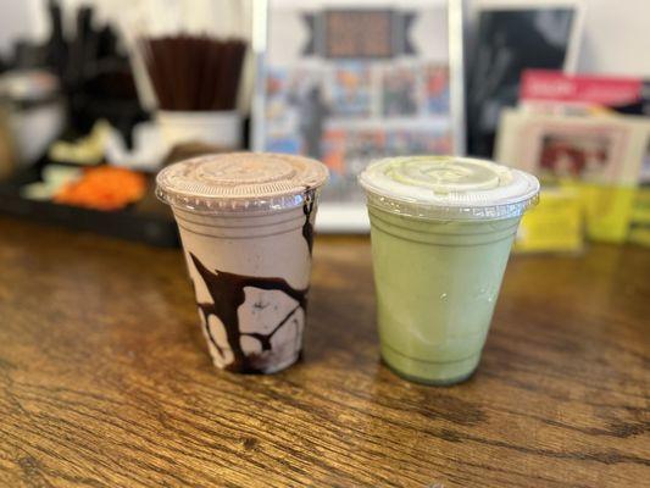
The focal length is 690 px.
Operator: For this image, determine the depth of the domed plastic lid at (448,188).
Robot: Its depth is about 14.9 in.
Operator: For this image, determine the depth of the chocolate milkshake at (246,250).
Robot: Its depth is about 15.6 in.
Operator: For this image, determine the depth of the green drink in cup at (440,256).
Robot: Its depth is about 15.2 in.
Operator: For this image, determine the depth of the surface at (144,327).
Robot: Its depth is about 18.9 in.
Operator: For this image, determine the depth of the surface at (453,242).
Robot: Its depth is about 15.0 in.
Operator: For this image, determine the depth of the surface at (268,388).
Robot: Its depth is about 16.5 in.
